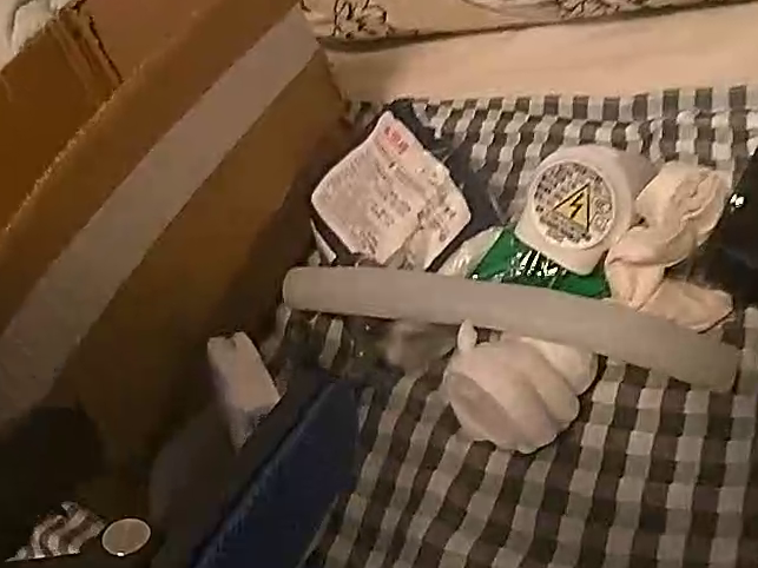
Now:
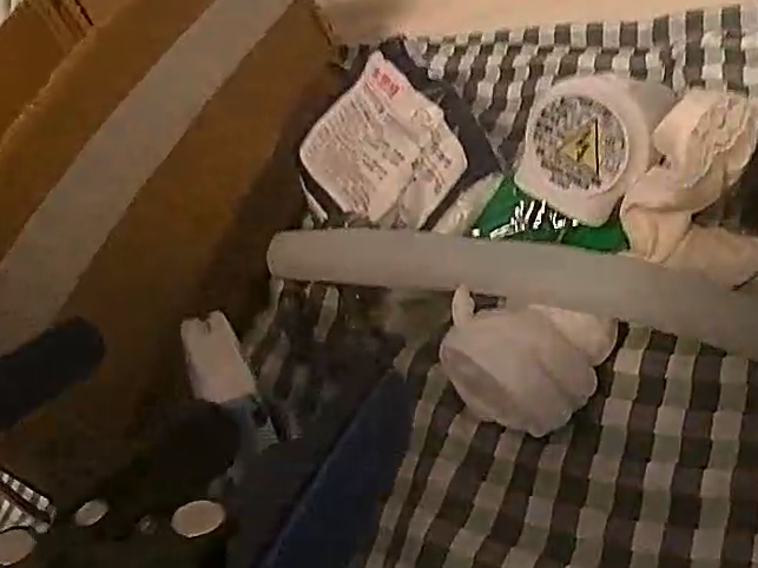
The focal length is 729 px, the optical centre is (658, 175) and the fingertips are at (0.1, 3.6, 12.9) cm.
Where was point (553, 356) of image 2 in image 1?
[543, 384]
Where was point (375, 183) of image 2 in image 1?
[382, 229]
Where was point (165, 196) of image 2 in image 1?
[189, 230]
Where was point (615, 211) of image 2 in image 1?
[600, 263]
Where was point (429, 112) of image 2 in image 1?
[435, 169]
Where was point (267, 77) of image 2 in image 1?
[283, 128]
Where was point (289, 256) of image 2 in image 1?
[302, 289]
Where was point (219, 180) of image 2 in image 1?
[238, 219]
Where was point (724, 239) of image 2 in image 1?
[691, 291]
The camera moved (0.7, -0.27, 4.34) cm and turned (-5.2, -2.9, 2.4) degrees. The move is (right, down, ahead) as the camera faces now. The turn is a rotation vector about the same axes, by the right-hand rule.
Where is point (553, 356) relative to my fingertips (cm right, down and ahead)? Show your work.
Match in image 1: (543, 384)
Lens distortion: too large to triangulate
Depth: about 22.1 cm
Right of the camera: about -3.3 cm
Down from the camera: about 5.7 cm
From the fingertips = (right, down, depth) - fingertips = (-3.3, 5.7, 22.1) - (0.1, 3.6, 12.9) = (-3.4, 2.1, 9.2) cm
Would the fingertips close on that exact spot? no
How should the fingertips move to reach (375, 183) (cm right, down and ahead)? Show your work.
Match in image 1: (382, 229)
Lens distortion: small
Corrected for the turn = (382, 229) rotated by (5.2, 2.9, -2.4) degrees = (425, 173)
Parallax in x = 425 - 375 = 50 px
Pixels from centre = 425 - 658 = -233 px
Depth = (focal length * move right - pixels from centre * move ahead) / parallax = (729 * 0.7 - (-233) * 4.34) / 50 = (510.3 - (-1011.22)) / 50 = 1521.52 / 50 = 30.4 cm
Right of the camera: about -12.5 cm
Down from the camera: about 0.4 cm
From the fingertips = (right, down, depth) - fingertips = (-12.5, 0.4, 30.4) - (0.1, 3.6, 12.9) = (-12.6, -3.2, 17.5) cm
Would the fingertips close on that exact spot? no
